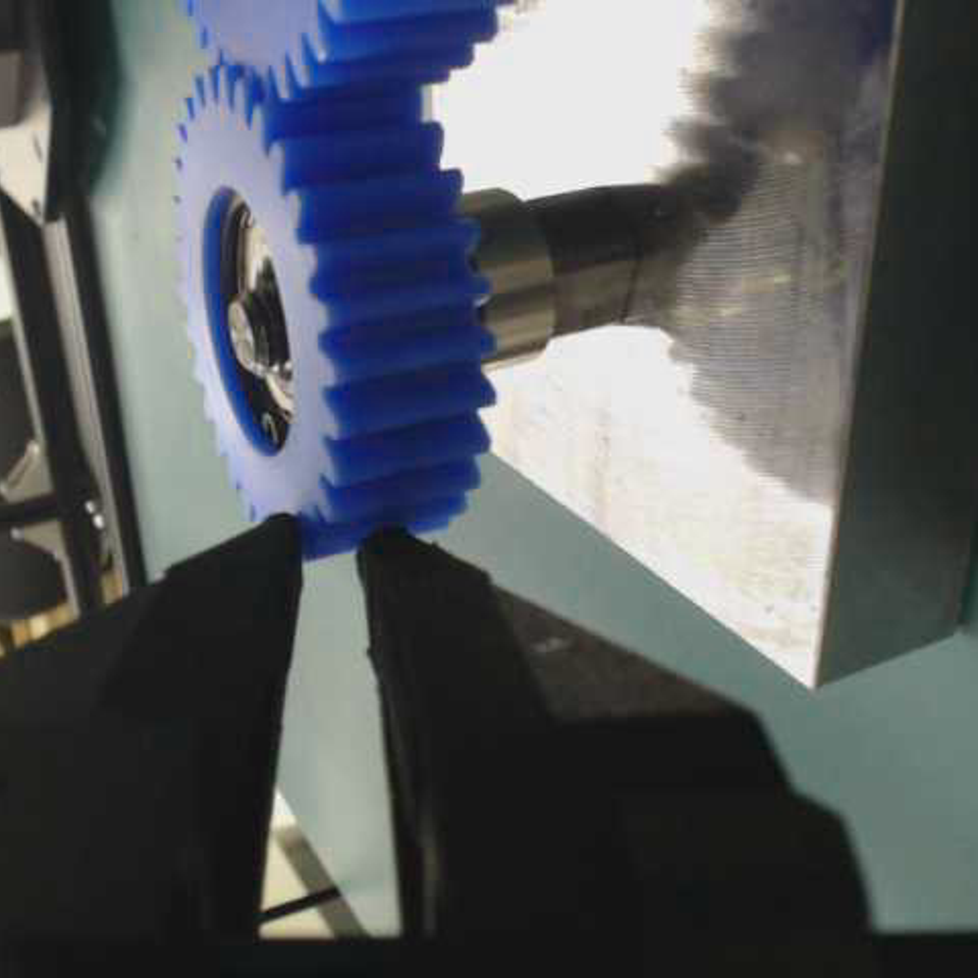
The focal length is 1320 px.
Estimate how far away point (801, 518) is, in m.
0.16
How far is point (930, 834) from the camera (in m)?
0.19
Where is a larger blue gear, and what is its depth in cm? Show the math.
Position in the image: (353, 198)
Opposite edges: (299, 102), (377, 527)
Apparent size = sqrt((377 - 299)^2 + (527 - 102)^2) = 432 px
Actual size ≈ 5.2 cm
Distance = focal length * actual size / apparent size = 1320 * 5.2 / 432 = 15.9 cm
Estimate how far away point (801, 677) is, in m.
0.17
